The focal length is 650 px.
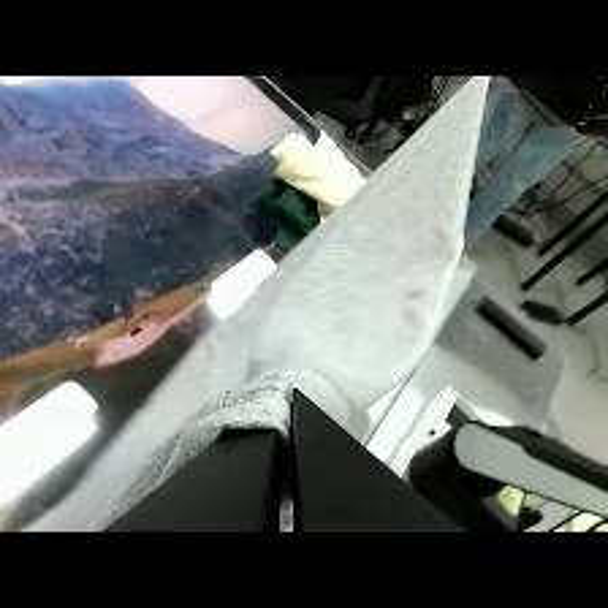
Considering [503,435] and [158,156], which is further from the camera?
[158,156]

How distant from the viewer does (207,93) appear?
3.790ft

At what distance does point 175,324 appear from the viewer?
814 millimetres

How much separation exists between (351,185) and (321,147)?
3.29 inches

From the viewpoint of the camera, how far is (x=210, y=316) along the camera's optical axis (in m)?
0.847

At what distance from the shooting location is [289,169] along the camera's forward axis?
0.998 meters

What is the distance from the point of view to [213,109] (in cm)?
113.4

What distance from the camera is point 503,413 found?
105.6 cm

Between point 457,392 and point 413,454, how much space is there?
0.569 ft

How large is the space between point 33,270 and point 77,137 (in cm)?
26.6

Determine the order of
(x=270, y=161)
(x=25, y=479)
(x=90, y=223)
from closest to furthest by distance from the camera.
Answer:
(x=25, y=479)
(x=90, y=223)
(x=270, y=161)

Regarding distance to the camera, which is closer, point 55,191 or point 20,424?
point 20,424

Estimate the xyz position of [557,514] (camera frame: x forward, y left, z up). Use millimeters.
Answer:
(908, -382, -279)

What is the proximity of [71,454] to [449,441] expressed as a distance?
0.440 meters

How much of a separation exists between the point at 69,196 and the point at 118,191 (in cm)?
7.2

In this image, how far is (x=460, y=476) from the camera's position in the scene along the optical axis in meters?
0.774

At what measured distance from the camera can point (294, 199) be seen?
0.999 meters

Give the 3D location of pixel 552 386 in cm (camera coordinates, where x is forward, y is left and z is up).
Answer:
(117.4, -48.5, -13.0)

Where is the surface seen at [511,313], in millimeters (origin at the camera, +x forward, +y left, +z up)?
(1224, -429, 2)

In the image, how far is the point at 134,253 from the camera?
848 millimetres

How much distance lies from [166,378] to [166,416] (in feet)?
0.157

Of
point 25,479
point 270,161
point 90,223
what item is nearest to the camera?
point 25,479

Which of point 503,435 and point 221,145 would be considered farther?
point 221,145
